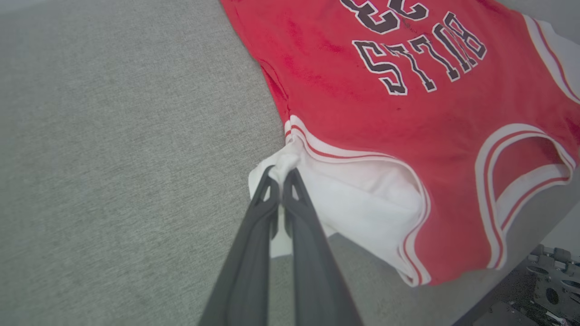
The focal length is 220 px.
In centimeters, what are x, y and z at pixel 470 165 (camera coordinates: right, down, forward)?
(15.1, 0.8, 18.2)

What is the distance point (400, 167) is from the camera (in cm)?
16.3

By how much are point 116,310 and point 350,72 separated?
0.245 metres

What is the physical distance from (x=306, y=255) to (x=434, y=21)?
0.997ft

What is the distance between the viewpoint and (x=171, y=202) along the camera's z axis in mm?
151

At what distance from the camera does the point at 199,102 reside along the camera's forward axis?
18.2 cm

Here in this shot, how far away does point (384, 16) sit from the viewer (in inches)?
9.54

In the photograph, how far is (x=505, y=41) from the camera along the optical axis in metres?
0.241

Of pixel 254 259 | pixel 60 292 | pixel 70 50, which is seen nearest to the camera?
pixel 254 259

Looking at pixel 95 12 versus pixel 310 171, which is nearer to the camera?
pixel 310 171

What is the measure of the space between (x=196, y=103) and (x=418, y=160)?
18.6 cm

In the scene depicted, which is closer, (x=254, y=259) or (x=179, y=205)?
(x=254, y=259)

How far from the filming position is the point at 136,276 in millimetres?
134

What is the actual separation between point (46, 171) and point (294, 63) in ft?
0.692

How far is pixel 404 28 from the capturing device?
23.6 cm

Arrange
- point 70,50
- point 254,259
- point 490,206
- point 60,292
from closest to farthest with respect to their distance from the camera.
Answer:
1. point 254,259
2. point 60,292
3. point 490,206
4. point 70,50

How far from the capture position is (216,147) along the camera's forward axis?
16.8 centimetres

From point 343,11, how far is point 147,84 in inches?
8.35

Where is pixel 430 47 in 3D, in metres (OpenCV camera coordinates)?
(0.146, -0.113, 0.226)

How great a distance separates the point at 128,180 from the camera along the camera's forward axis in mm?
154

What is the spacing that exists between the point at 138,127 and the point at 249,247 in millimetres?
158

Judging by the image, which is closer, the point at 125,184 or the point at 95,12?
the point at 125,184

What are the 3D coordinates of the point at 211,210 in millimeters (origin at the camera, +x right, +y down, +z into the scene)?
(-54, 38, 152)
